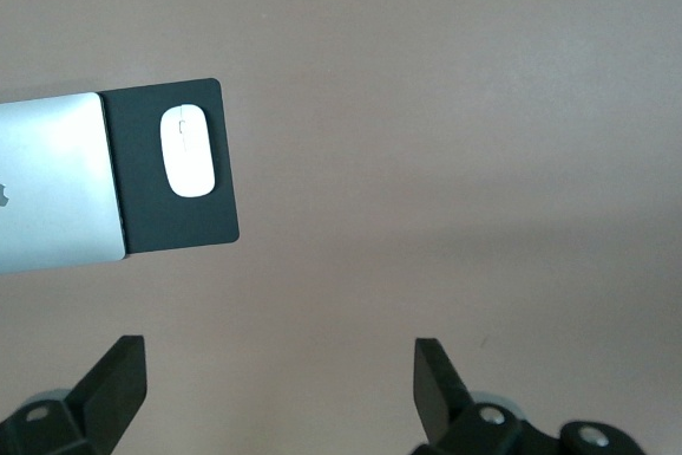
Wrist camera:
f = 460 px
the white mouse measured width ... 6.0 cm
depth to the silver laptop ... 56.8 cm
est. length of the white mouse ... 11.2 cm
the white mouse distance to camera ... 56.3 cm
